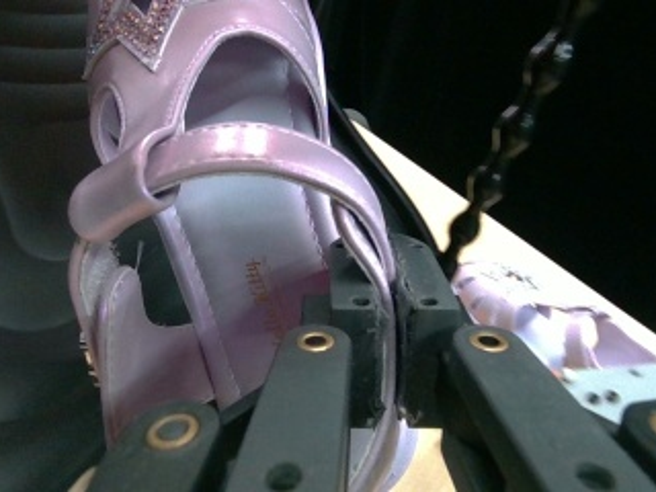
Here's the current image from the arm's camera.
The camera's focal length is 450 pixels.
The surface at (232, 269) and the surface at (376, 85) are 52.6 inches apart.
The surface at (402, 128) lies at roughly 52.7 inches from the camera.
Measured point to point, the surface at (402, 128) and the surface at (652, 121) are 26.1 inches apart.
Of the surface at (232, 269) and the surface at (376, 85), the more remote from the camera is the surface at (376, 85).
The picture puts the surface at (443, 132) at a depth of 48.3 inches.
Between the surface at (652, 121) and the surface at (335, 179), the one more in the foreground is the surface at (335, 179).
